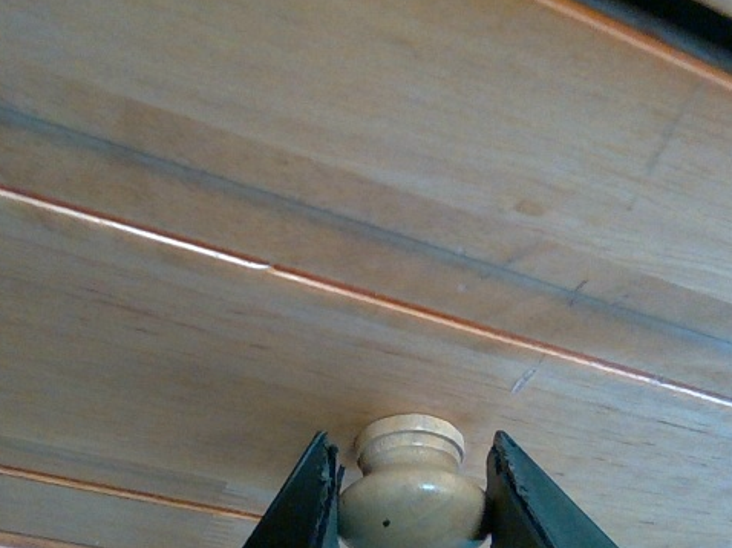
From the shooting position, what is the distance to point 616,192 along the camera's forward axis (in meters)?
0.07

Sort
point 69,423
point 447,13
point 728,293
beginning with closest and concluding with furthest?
point 447,13 < point 728,293 < point 69,423

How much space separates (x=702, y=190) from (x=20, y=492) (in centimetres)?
13.2

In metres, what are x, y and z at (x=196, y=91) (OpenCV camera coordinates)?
(-0.017, -0.018, 0.061)

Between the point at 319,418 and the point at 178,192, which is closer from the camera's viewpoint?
the point at 178,192

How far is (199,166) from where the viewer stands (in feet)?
0.22

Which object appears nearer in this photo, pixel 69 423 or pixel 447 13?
pixel 447 13

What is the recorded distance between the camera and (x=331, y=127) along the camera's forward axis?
2.51 inches

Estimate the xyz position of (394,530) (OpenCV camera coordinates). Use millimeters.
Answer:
(4, 37, 86)

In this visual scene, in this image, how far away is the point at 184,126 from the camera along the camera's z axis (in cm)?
6.4

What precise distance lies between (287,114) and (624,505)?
103 millimetres

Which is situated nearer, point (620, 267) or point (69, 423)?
point (620, 267)

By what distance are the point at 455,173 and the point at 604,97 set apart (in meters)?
0.02

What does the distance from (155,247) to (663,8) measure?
6.0 cm

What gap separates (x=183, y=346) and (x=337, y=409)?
27 mm

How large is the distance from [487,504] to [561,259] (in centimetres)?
4.0

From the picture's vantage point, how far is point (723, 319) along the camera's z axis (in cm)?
8.3

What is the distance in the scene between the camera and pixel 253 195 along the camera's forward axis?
0.227ft

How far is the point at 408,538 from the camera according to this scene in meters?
0.09

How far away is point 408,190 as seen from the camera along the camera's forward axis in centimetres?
6.9

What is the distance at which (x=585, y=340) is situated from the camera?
87 millimetres

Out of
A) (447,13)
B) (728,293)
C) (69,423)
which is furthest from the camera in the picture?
(69,423)

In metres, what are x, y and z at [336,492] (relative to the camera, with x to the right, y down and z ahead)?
(-0.004, 0.030, 0.082)
